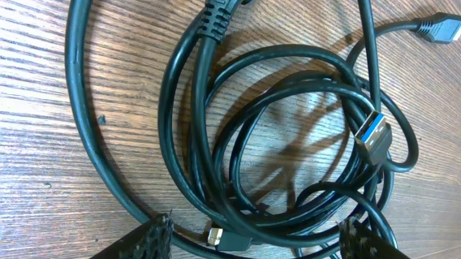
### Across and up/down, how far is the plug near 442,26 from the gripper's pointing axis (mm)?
right by 133 mm / up by 61 mm

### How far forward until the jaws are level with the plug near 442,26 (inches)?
5.3 in

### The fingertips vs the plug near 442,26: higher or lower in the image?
lower

